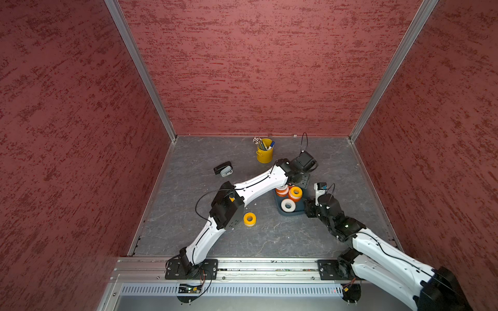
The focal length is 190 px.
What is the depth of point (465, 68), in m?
0.606
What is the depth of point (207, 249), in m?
0.634
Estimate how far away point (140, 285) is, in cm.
99.7
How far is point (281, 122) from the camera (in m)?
1.183
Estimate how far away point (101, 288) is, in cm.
69.8
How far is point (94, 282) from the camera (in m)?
0.665
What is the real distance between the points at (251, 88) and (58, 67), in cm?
71.8
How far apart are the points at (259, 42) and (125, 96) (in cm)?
62.8
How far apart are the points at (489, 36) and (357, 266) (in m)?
0.795
